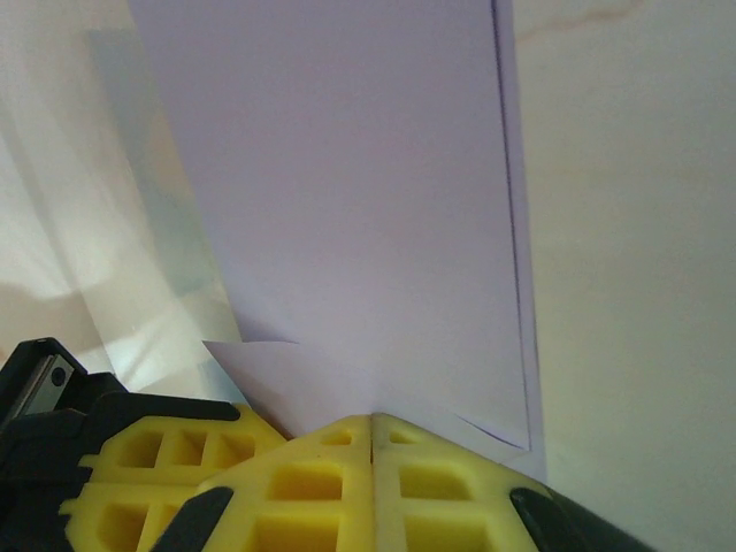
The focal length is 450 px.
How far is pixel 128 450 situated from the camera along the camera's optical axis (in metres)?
0.119

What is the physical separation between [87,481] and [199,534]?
7.8cm

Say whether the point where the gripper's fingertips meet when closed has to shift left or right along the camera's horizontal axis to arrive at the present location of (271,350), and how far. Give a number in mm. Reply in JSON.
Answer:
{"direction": "left", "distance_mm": 26}

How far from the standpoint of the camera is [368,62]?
6.0 centimetres

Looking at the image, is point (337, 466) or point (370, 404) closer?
point (337, 466)

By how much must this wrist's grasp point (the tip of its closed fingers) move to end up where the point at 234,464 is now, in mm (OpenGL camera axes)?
(-39, -20, -33)

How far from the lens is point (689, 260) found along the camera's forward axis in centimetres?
3.9

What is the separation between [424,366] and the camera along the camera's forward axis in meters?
0.074

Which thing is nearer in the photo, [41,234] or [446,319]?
[446,319]

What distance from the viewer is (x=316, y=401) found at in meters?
0.112

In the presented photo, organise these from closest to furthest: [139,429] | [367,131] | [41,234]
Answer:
[367,131]
[139,429]
[41,234]

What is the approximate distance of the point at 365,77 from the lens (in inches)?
2.43

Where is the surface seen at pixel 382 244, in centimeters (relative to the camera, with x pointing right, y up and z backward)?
(0.3, 0.5, -7.1)

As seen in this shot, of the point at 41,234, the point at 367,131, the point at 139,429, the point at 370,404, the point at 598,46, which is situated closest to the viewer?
the point at 598,46

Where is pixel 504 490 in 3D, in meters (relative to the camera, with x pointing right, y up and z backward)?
(0.020, -0.030, -0.064)

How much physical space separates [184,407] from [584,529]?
107 mm

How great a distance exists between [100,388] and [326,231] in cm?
12.2

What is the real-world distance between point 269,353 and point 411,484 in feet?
0.197

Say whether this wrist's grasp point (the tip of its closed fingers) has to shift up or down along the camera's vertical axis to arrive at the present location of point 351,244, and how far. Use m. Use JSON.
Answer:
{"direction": "up", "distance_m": 0.039}

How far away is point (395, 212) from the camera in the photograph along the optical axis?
0.066m

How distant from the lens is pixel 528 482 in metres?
0.065

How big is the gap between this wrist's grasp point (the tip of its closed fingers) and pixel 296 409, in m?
0.035

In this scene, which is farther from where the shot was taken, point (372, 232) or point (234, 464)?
point (234, 464)

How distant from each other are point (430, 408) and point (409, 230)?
1.28 inches

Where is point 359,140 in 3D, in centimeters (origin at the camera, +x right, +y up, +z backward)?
(-0.1, 2.0, -6.7)

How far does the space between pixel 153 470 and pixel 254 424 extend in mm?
28

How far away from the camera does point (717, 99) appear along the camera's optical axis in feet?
0.113
